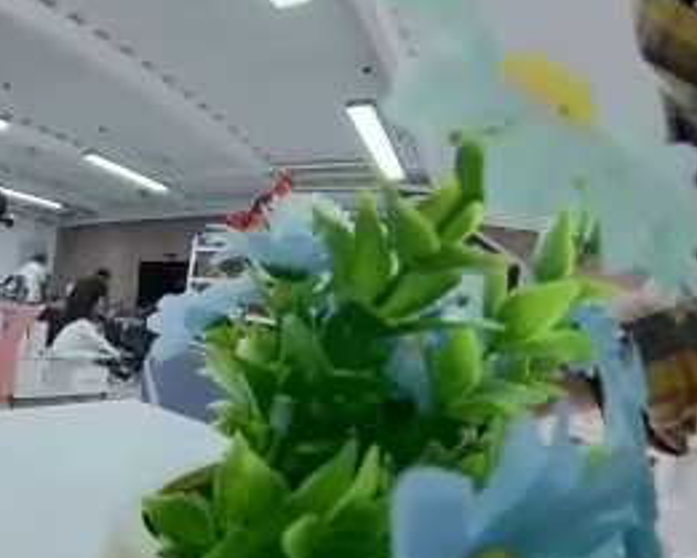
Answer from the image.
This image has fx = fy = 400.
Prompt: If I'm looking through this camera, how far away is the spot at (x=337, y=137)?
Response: Approx. 13.9 ft

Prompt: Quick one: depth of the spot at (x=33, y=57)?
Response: Approx. 9.1 ft

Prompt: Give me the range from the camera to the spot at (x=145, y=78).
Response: Approx. 10.3 ft

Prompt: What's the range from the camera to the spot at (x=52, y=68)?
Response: Approx. 9.7 ft

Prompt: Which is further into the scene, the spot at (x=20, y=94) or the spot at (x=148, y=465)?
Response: The spot at (x=20, y=94)

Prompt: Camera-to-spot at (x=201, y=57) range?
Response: Approx. 10.0 ft

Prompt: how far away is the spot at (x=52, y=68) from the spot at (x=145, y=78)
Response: Approx. 2.9 ft

